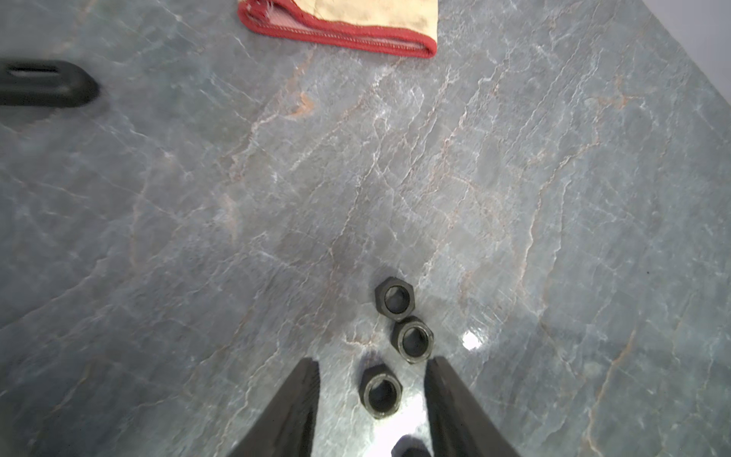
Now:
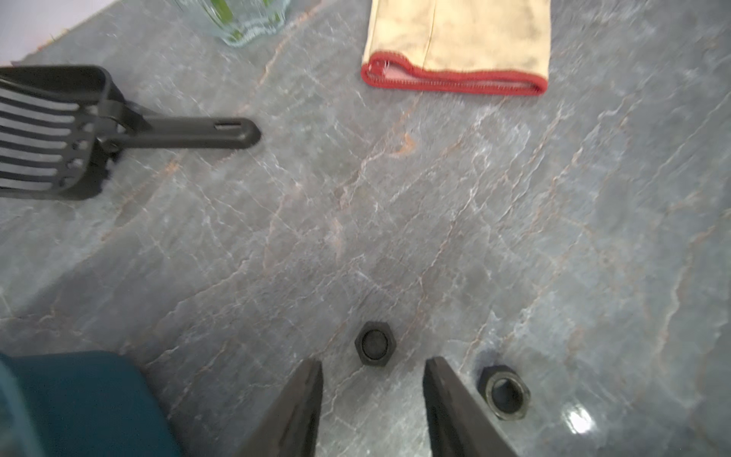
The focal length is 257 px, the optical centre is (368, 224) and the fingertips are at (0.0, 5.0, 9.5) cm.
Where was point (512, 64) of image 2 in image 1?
[405, 22]
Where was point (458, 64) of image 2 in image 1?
[352, 16]
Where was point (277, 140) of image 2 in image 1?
[128, 96]
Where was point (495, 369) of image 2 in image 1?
[404, 321]
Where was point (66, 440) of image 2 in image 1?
out of view
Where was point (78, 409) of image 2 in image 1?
out of view
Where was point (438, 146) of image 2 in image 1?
[337, 108]
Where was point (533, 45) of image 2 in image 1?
[423, 4]
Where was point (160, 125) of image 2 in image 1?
out of view
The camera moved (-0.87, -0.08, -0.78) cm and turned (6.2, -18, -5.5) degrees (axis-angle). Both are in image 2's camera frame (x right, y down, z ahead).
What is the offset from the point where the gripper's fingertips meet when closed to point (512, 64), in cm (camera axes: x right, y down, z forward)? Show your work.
Same point in image 1: (405, 22)
Lens distortion: small, but non-square pixels can throw off triangulation
Depth by eye ≈ 17.5 cm
Right of the camera ≈ 9.8 cm
Down from the camera ≈ -10.3 cm
Offset = (right, down, depth) - fingertips = (9.8, -10.3, 17.5) - (0.0, 5.0, 9.5) = (9.8, -15.3, 8.0) cm
Would the fingertips close on that exact spot? no
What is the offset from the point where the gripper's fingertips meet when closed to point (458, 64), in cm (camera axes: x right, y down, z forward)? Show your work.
Same point in image 1: (352, 16)
Lens distortion: small
Without the rotation = (352, 16) rotated by (-6.2, 18, 5.5) degrees = (451, 55)
Disparity in y = 55 - 64 = -9 px, too small to triangulate
Depth by eye ≈ 18.1 cm
Right of the camera ≈ 6.4 cm
Down from the camera ≈ -10.6 cm
Offset = (right, down, depth) - fingertips = (6.4, -10.6, 18.1) - (0.0, 5.0, 9.5) = (6.4, -15.6, 8.6) cm
Would the fingertips close on that exact spot? no
